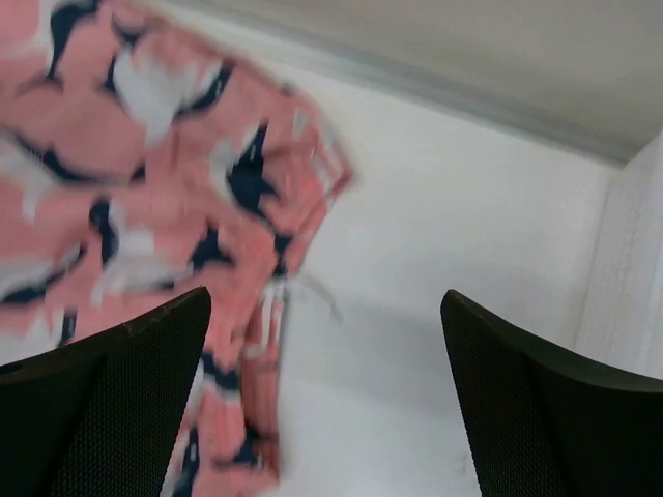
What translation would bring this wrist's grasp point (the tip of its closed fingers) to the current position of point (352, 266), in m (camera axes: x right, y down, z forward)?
(0.016, -0.002, 0.192)

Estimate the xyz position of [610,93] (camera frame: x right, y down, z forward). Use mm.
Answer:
(226, -127, 337)

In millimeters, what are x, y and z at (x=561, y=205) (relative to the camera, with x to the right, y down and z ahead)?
(196, -36, 358)

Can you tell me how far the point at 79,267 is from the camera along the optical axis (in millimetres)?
324

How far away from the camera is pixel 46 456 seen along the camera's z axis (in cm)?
6.7

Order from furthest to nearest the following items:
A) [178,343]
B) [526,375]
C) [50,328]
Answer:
[50,328]
[178,343]
[526,375]

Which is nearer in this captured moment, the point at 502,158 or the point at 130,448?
the point at 130,448

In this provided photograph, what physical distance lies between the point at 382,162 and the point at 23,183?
0.973ft

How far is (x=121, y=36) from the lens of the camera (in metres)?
0.34

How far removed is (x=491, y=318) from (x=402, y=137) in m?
0.27

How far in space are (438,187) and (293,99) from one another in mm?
147

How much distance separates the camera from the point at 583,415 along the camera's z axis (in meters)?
0.06

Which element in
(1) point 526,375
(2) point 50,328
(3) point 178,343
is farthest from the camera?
(2) point 50,328

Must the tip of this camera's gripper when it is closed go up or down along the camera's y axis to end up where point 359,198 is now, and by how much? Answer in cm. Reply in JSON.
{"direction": "up", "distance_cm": 5.9}

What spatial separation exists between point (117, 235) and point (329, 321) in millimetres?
187

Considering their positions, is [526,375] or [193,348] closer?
[526,375]

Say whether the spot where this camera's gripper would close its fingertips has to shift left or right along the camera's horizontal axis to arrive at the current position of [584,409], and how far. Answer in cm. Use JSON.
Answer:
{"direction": "right", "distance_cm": 4.3}

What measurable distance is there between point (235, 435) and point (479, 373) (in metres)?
0.27

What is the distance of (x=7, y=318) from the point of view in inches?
12.44

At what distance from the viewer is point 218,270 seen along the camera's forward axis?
331mm

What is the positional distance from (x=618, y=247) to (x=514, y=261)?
0.252 feet

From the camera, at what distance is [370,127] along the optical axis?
354 mm

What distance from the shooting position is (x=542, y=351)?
8.8 cm

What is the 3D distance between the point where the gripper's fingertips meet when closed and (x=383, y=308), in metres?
0.20

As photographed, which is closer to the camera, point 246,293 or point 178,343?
point 178,343

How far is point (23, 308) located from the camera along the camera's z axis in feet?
1.04

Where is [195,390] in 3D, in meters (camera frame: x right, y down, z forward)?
(-0.115, 0.115, 0.320)
